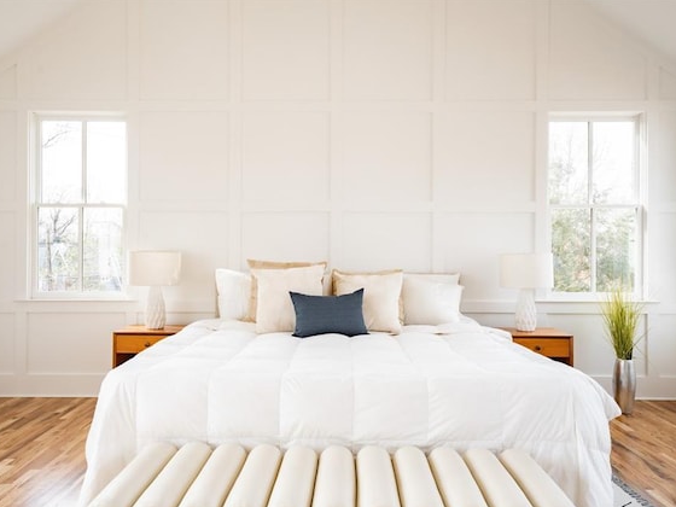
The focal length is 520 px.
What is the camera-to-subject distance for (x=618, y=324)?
3898mm

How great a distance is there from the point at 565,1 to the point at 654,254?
220 centimetres

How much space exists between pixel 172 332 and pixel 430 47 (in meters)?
3.07

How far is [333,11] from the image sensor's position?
4266mm

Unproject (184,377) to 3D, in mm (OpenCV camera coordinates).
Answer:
(-642, 516, 2141)

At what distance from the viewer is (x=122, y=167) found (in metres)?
4.41

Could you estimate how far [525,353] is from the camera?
2738mm

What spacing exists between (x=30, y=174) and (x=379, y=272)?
9.97 ft

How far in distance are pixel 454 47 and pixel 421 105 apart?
55cm

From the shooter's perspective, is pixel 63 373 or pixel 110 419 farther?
pixel 63 373

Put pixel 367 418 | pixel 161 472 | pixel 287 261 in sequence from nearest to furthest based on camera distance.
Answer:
pixel 161 472 → pixel 367 418 → pixel 287 261

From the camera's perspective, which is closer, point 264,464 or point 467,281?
point 264,464

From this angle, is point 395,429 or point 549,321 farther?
point 549,321

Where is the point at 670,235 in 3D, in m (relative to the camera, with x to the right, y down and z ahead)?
(2.74, -0.14, 4.27)

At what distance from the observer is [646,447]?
316 cm

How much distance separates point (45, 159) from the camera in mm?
4408

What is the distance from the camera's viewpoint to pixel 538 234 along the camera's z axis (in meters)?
4.24

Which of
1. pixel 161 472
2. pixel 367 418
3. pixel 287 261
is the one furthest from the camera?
pixel 287 261

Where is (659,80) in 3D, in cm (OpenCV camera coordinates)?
(265, -143, 427)

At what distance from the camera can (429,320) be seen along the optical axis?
145 inches

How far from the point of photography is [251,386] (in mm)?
2105

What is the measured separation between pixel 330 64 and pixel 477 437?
10.7 ft

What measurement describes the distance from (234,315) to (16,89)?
2690 mm
